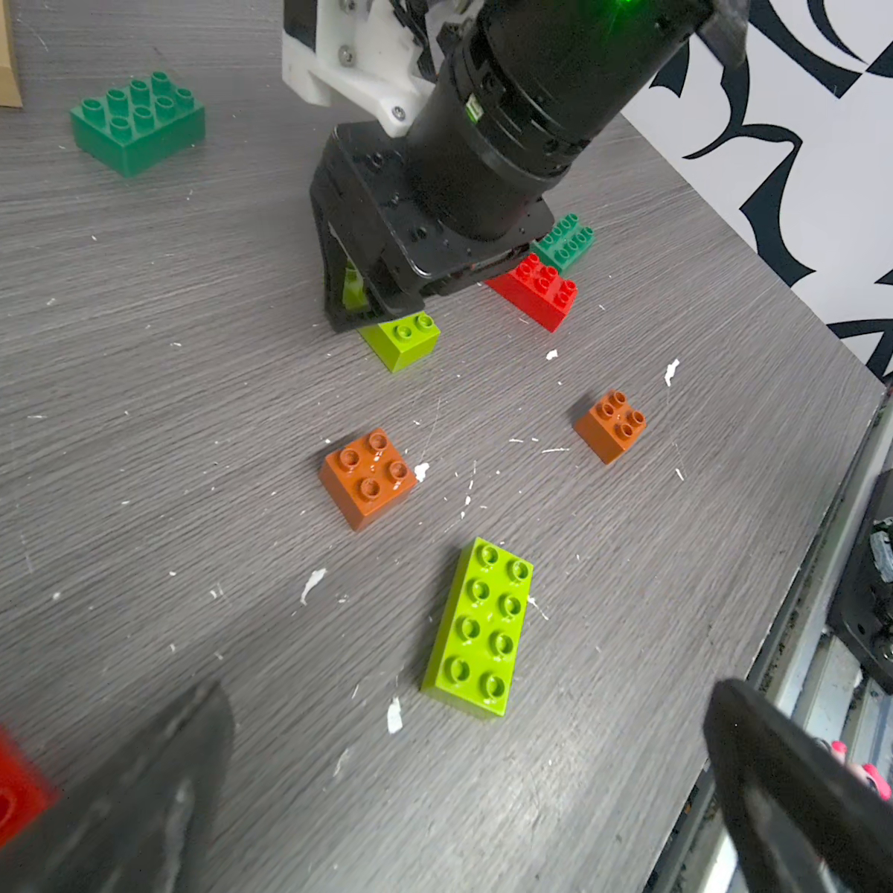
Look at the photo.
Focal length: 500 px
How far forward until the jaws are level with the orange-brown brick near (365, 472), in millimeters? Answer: Looks like 133 millimeters.
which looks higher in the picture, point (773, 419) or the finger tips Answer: Point (773, 419) is higher in the picture.
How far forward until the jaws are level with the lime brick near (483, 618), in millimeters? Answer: Looks like 97 millimeters.
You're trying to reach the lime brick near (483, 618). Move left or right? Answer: It's right for the lime brick near (483, 618).
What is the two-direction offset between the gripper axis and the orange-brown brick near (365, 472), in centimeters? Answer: Go 4.3 centimeters left and 3.2 centimeters down.
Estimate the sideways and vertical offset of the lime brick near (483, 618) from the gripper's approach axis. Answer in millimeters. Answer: Go 10 millimeters right and 80 millimeters down.
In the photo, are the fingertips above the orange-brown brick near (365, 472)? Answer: No.
